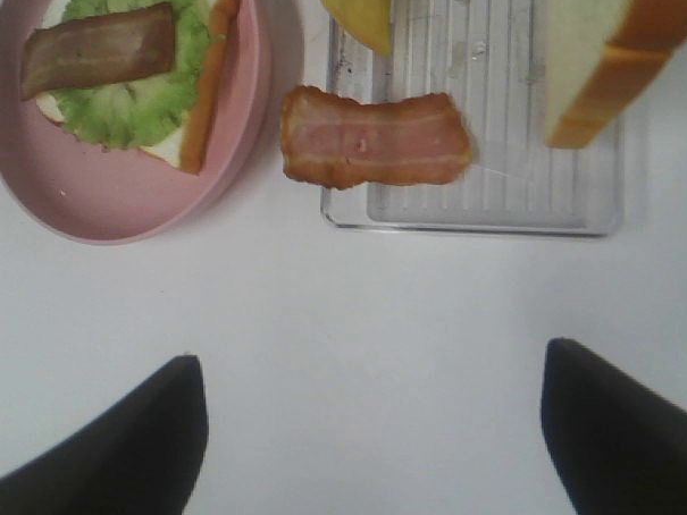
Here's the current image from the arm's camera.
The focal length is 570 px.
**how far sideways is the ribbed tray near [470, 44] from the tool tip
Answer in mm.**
Close to 62mm right.

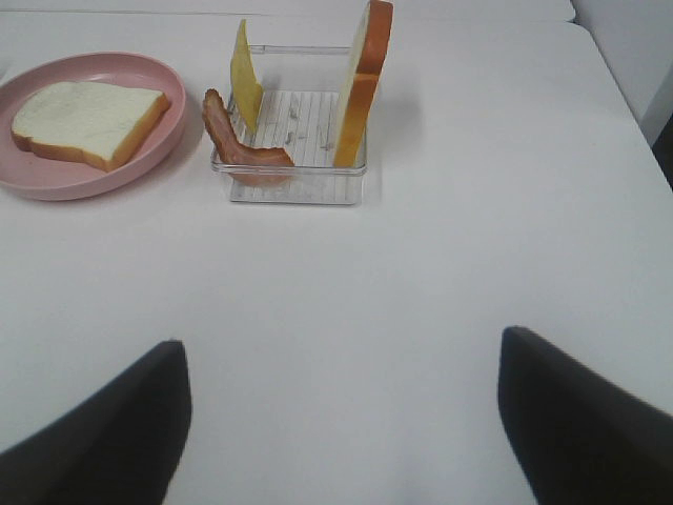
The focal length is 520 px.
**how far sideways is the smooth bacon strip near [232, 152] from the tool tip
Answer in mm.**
Close to 81mm left.

